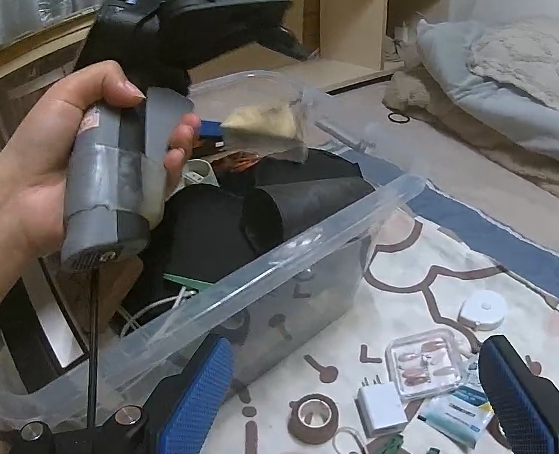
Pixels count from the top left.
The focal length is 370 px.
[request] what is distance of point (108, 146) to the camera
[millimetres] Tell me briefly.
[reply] From the viewpoint of this photo, point (108, 146) is 152 mm away.
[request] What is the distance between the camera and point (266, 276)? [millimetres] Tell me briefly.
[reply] Point (266, 276) has a depth from the camera of 212 mm.
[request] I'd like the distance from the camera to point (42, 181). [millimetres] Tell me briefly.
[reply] Relative to the camera, point (42, 181) sits at a depth of 153 mm.
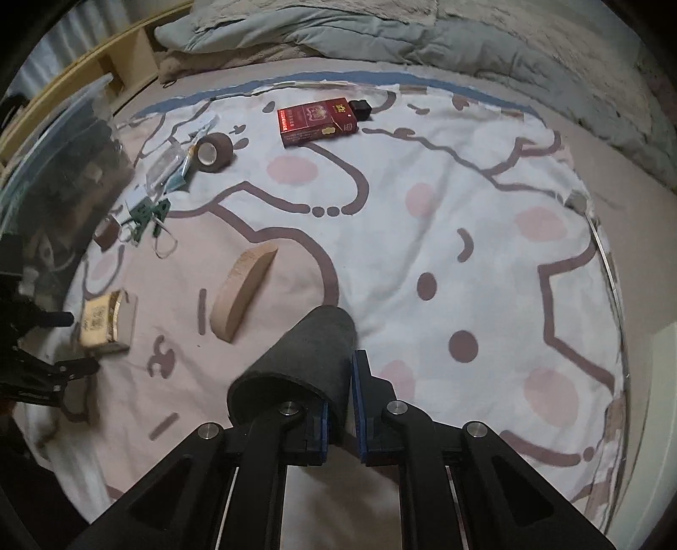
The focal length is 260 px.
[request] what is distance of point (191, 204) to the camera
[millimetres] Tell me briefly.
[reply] From the viewpoint of this photo, point (191, 204) is 247 mm away.
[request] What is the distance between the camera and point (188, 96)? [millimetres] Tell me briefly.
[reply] Point (188, 96) has a depth from the camera of 401 mm.
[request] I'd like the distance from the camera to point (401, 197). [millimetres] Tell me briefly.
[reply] Relative to the camera, point (401, 197) sits at a depth of 224 mm.
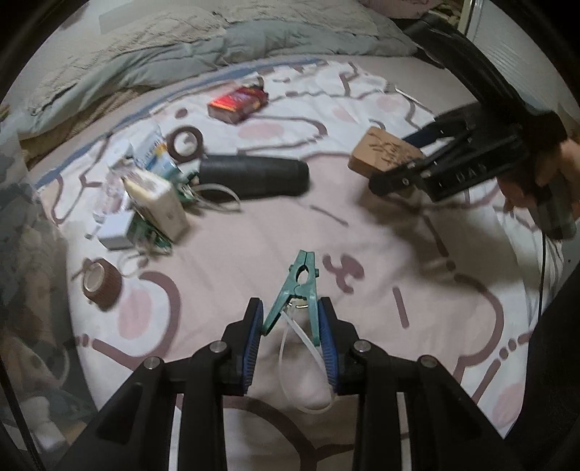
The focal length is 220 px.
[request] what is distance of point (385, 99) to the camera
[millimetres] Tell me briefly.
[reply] From the viewpoint of this photo, point (385, 99) is 342 mm away.
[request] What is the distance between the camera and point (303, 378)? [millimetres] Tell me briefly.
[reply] Point (303, 378) has a depth from the camera of 135 mm.
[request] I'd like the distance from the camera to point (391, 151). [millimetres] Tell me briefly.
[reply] Relative to the camera, point (391, 151) sits at a depth of 169 mm.
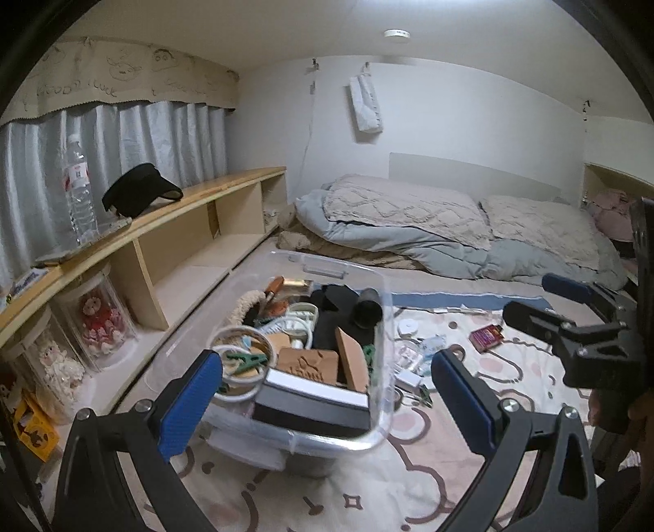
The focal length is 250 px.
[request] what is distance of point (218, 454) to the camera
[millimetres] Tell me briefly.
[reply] From the viewpoint of this photo, point (218, 454) is 304 mm away.
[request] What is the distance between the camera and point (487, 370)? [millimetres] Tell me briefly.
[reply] Point (487, 370) has a depth from the camera of 456 mm.
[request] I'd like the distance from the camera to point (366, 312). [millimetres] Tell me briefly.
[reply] Relative to the camera, point (366, 312) sits at a depth of 369 mm.
